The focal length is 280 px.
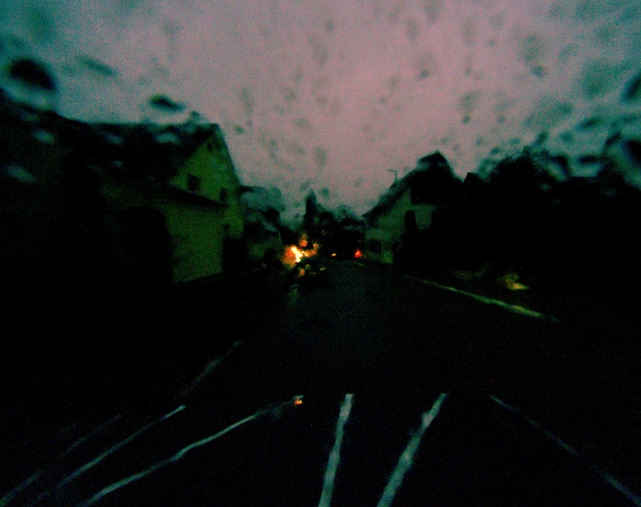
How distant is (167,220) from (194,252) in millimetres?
2104

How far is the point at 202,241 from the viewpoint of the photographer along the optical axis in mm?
12068

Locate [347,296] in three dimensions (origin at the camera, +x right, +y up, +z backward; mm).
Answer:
(1084, -1639, -10604)

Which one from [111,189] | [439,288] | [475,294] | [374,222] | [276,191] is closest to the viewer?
[111,189]

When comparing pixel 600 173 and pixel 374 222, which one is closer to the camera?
pixel 600 173

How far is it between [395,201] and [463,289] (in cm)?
1331

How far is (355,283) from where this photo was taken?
47.4 ft

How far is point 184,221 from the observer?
10644 mm

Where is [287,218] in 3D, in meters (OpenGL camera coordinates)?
(-4.89, 5.39, -43.61)

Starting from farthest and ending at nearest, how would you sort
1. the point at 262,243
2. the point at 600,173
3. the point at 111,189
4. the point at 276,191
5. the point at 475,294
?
the point at 276,191 > the point at 262,243 > the point at 600,173 > the point at 475,294 > the point at 111,189

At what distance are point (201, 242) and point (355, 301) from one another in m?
6.87

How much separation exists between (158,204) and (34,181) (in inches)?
121

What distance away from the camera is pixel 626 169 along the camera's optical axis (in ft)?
43.6

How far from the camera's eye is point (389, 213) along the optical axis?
26344 millimetres

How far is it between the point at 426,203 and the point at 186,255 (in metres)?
20.7

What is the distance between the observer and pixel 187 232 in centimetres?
1083

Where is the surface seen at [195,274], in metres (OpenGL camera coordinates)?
(-4.82, -0.83, -11.47)

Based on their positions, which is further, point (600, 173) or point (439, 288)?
point (600, 173)

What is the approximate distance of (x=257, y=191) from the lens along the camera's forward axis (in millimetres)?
36321

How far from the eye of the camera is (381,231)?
2973 cm

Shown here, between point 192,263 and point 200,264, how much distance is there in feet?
2.39

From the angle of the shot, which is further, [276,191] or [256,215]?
[276,191]

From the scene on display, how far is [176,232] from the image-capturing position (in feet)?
33.2
